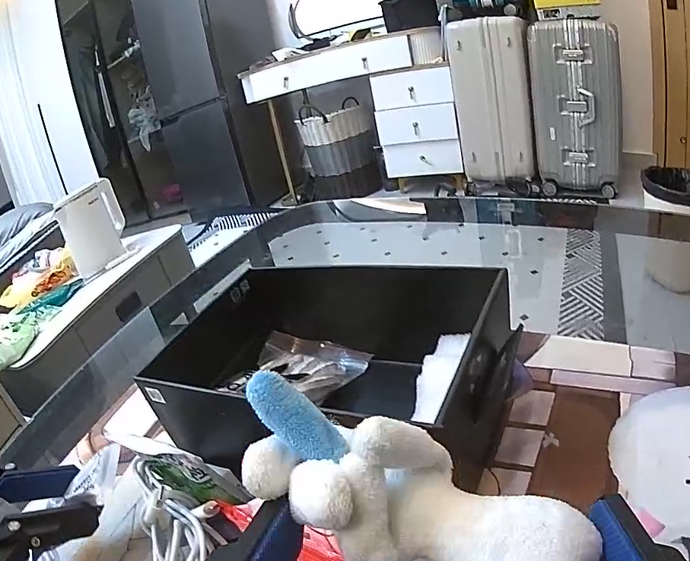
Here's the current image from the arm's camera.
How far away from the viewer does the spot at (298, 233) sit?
About 25.0 inches.
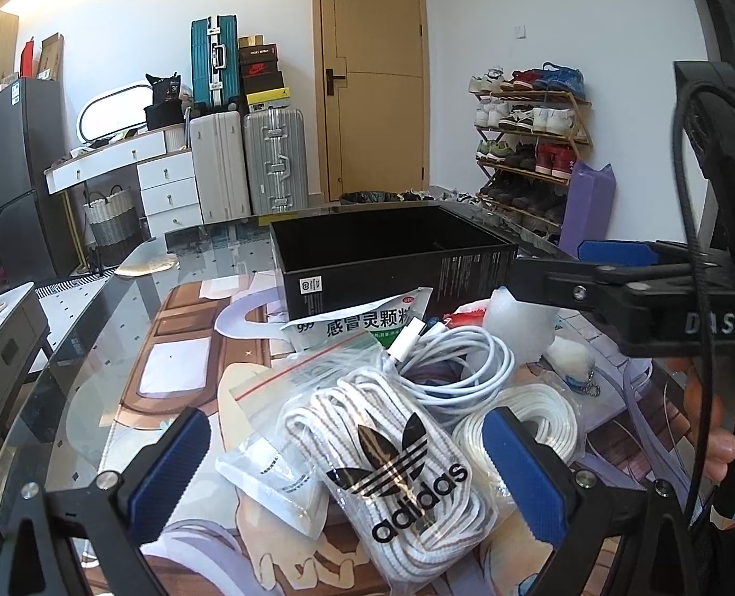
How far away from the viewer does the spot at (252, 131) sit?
About 61.5 inches.
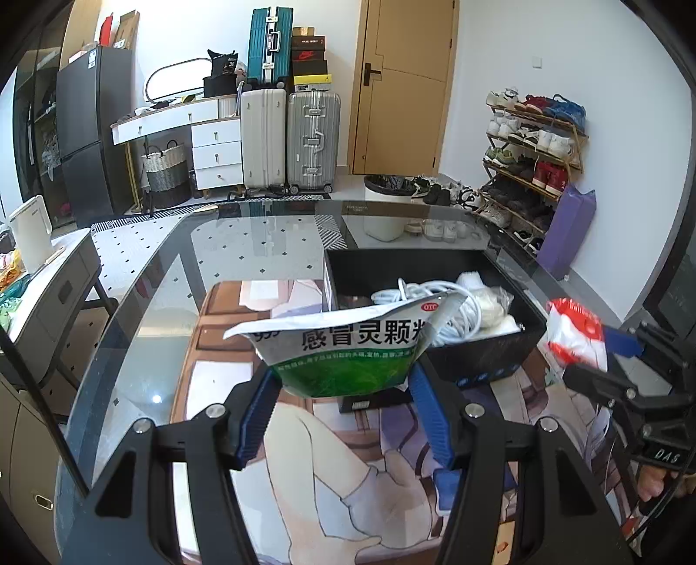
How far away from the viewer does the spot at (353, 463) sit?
About 6.2 inches.
